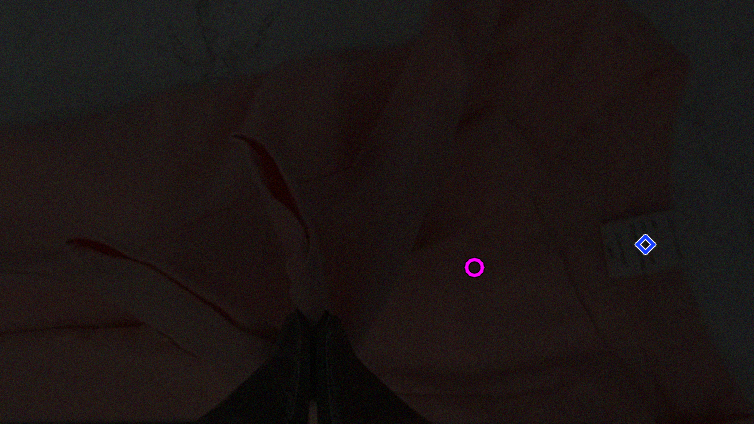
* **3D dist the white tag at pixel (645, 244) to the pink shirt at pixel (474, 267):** 7.6 centimetres
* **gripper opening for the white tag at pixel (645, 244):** 3.6 centimetres
